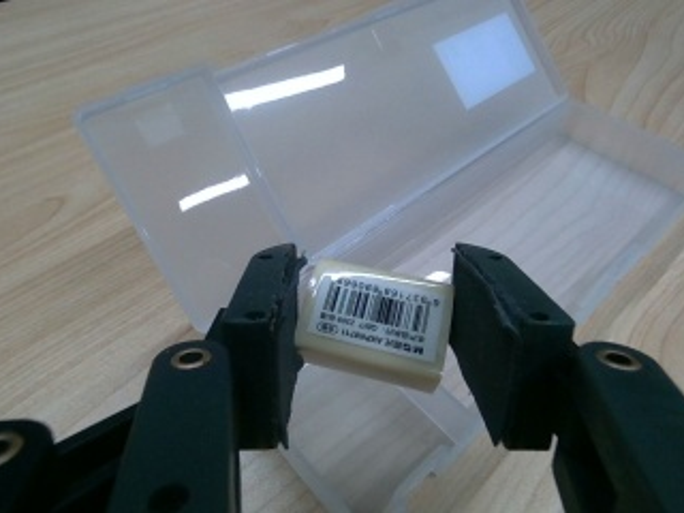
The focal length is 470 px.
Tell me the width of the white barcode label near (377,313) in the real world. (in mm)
14 mm
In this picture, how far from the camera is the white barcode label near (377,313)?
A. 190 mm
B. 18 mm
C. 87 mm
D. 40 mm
C.
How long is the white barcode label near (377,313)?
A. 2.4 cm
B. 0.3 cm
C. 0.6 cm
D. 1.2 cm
A.
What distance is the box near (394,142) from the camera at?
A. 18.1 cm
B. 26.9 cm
A.
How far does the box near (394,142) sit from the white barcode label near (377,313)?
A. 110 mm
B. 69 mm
A.
